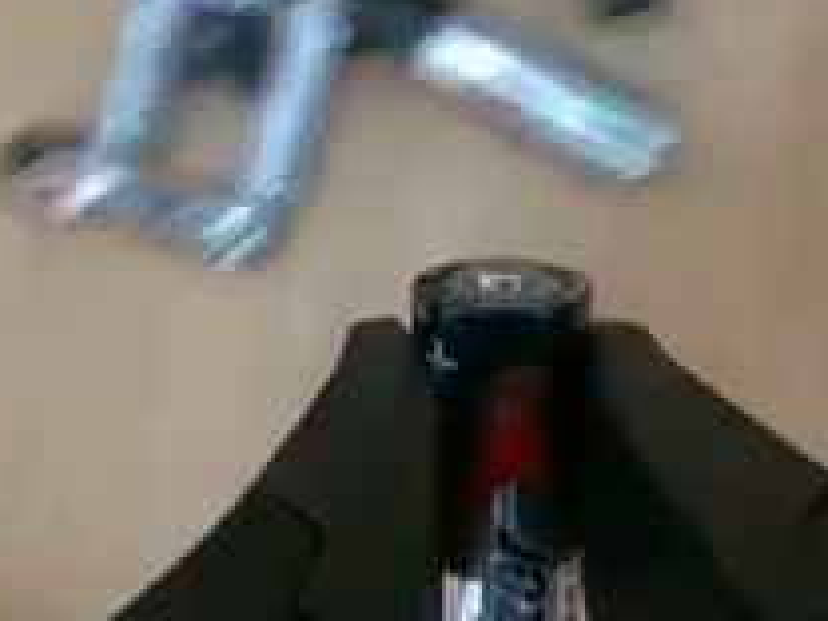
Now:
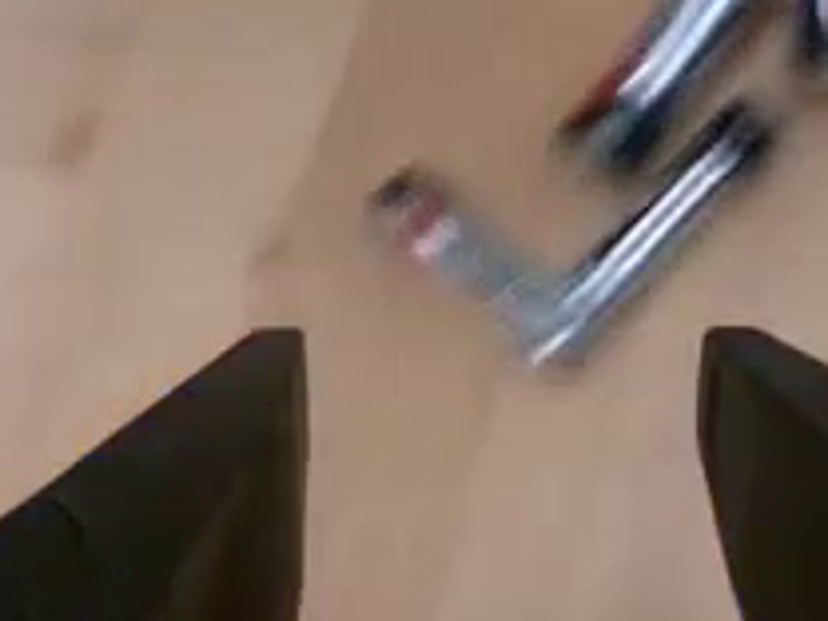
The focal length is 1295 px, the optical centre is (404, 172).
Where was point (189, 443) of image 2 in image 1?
on the gripper
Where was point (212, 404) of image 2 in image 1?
on the gripper
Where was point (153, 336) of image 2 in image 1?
out of view
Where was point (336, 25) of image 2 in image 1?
out of view
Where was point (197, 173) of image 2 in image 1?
out of view
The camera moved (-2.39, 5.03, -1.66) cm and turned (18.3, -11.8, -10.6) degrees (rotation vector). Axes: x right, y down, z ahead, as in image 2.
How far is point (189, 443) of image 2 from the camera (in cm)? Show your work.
Same point in image 1: it moves with the camera, so can't triangulate
Estimated depth ≈ 8.2 cm
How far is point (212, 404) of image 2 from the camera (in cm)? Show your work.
Same point in image 1: it moves with the camera, so can't triangulate
Estimated depth ≈ 8.9 cm
